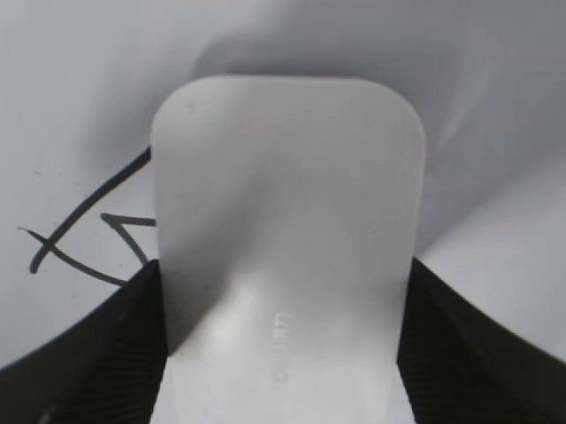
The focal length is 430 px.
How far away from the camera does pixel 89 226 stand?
150 mm

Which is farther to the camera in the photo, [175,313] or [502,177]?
[502,177]

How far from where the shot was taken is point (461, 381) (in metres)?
0.077

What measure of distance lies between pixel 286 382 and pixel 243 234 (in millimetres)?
43

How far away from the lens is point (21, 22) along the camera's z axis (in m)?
0.126

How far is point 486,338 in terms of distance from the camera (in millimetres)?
80

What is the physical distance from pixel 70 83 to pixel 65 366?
9.1 centimetres

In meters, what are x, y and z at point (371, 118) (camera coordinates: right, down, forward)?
(0.019, -0.017, 0.096)

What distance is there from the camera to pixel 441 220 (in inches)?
6.03

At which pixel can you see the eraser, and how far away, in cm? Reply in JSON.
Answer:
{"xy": [283, 222], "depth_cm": 10.2}

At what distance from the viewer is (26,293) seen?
0.164 metres

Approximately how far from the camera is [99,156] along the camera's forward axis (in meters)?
0.140

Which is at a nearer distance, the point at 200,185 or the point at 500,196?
the point at 200,185

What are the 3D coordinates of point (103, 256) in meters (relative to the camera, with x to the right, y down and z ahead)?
(-0.065, 0.022, 0.155)

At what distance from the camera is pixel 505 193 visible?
0.148m

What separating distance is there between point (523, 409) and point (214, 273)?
69 millimetres

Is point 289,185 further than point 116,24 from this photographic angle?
No

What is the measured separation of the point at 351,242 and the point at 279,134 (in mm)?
31
